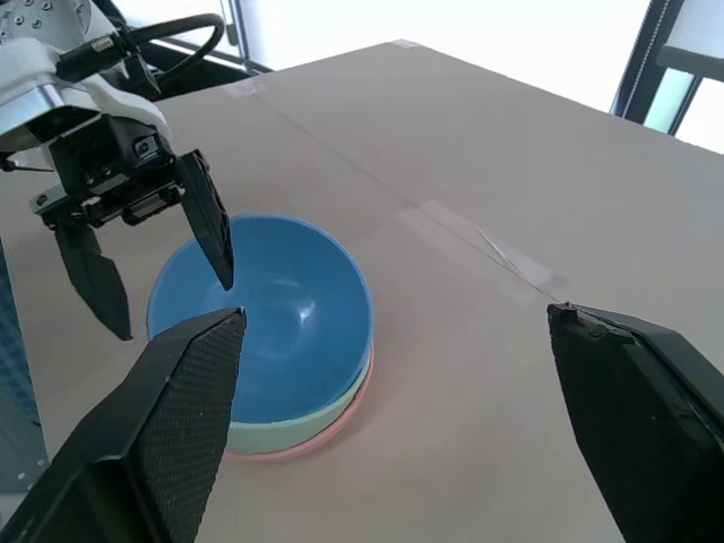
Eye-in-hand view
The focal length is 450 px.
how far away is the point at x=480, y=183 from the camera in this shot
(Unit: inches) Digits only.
20.6
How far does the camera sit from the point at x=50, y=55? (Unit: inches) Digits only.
6.3
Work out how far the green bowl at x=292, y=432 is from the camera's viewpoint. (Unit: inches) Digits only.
9.5
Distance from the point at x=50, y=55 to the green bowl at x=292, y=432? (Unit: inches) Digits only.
7.9
